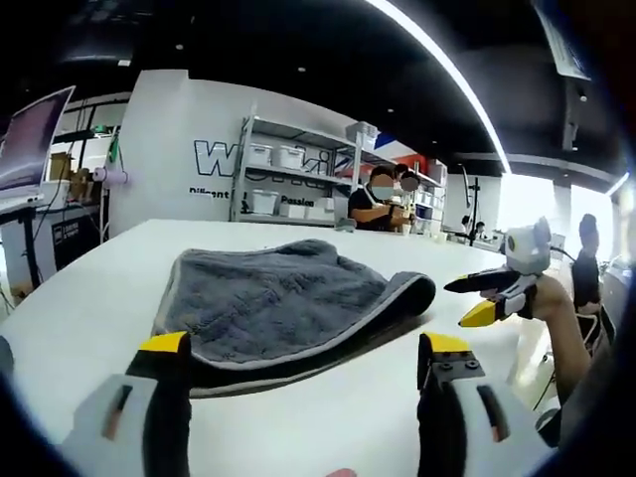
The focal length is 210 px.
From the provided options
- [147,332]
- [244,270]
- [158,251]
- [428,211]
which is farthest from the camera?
[428,211]

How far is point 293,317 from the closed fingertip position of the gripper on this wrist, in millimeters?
111

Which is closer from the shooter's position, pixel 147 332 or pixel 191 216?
pixel 147 332

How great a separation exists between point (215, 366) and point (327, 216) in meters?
2.910

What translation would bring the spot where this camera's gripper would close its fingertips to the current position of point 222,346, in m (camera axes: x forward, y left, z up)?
(0.029, 0.077, -0.041)

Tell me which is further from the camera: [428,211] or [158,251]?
[428,211]

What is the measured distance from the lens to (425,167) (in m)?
5.312

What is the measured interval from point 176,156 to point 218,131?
0.702m

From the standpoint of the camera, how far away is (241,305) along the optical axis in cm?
21.0

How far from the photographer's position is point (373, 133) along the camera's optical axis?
3.318m

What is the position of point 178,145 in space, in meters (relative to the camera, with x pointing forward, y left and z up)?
(2.212, 1.850, 1.301)

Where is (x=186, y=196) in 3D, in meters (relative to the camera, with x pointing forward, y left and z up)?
(2.452, 1.747, 0.611)

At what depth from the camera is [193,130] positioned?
2.285 metres

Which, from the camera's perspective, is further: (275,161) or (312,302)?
(275,161)

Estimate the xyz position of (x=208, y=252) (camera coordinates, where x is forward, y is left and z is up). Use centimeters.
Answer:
(40.0, 22.1, -2.5)

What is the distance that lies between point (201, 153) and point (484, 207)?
6.976 m

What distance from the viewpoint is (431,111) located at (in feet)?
10.141

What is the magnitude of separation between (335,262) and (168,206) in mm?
2783

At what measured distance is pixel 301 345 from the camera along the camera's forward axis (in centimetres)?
18.0

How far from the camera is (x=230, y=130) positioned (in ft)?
8.529

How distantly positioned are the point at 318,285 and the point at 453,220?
644.2 cm

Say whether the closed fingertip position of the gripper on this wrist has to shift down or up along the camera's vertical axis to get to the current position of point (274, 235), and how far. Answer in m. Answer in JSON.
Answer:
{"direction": "up", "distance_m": 0.075}

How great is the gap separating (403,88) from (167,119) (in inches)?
143.82

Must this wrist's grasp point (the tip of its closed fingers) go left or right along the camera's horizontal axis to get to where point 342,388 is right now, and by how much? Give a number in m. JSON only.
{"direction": "right", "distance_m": 0.026}

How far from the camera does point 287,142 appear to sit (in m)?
3.076

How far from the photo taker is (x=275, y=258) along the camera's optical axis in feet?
1.386

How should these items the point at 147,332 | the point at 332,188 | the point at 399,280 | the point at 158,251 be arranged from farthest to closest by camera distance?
the point at 332,188
the point at 158,251
the point at 399,280
the point at 147,332
